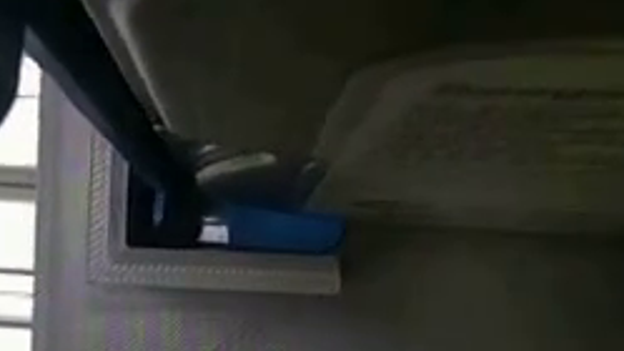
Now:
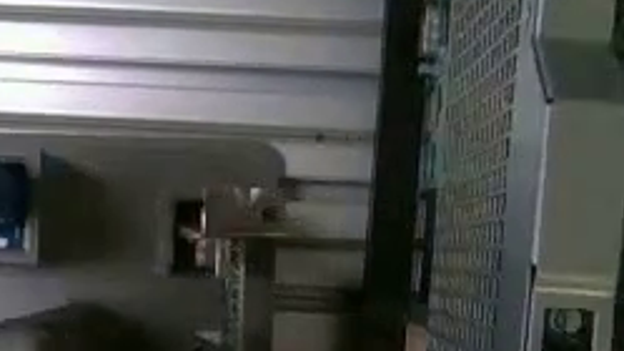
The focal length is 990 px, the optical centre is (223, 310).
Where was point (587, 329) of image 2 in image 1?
out of view
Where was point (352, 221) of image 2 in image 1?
out of view
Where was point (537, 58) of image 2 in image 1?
out of view
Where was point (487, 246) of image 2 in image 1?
out of view
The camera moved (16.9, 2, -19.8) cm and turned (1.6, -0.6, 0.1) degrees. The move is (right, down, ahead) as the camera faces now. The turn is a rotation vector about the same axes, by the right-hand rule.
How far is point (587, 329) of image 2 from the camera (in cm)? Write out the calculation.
Match in image 1: out of view, so can't triangulate
Depth ≈ 19.3 cm
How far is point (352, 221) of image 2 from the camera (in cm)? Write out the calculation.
Match in image 1: out of view, so can't triangulate
Depth ≈ 36.2 cm
